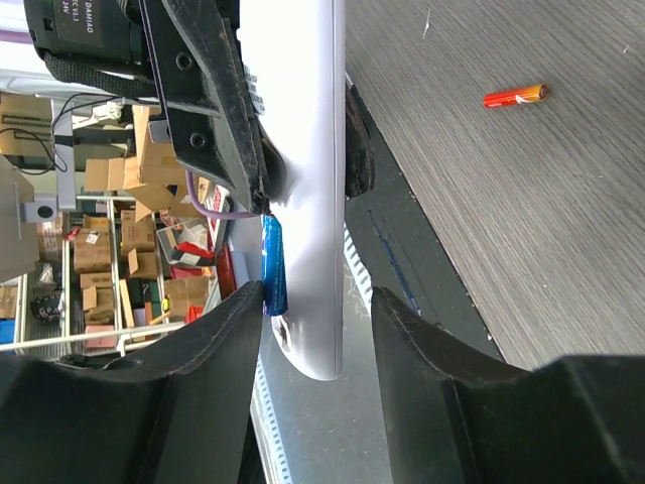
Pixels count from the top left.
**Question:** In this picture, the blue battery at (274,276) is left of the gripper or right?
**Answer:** Left

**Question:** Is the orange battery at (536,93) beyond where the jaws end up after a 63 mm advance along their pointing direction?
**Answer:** Yes

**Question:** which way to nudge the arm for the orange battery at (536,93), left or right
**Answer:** Right

